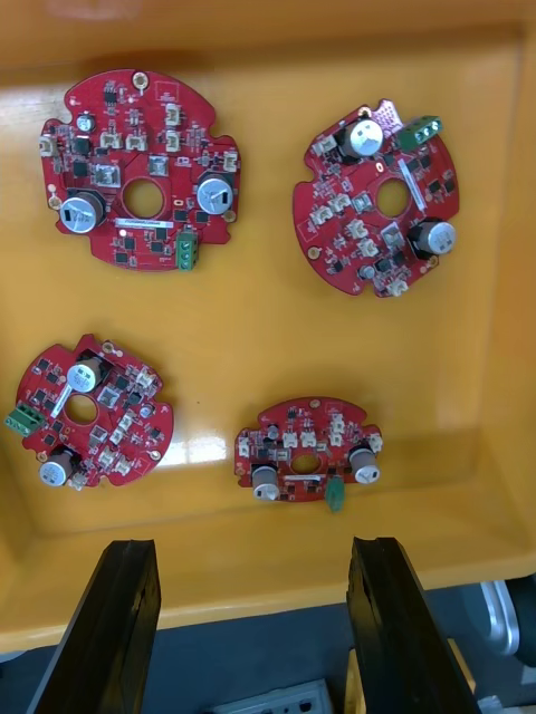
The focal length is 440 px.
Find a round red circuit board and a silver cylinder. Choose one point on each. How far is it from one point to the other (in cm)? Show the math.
Round red circuit board: pixel (128, 432), depth ≈ 25.2 cm
Silver cylinder: pixel (83, 212), depth ≈ 19.7 cm
Offset in the image plane ≈ 11.0 cm
Depth offset = 25.2 - 19.7 = 5.5 cm
Distance = √(offset in the image plane² + depth offset²) = √(11.0² + 5.5²) = 12.3 cm
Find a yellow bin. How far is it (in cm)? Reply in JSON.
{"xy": [451, 383], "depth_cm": 27.6}
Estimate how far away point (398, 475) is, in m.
0.299
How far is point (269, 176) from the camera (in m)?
0.219
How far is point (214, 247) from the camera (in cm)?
23.0
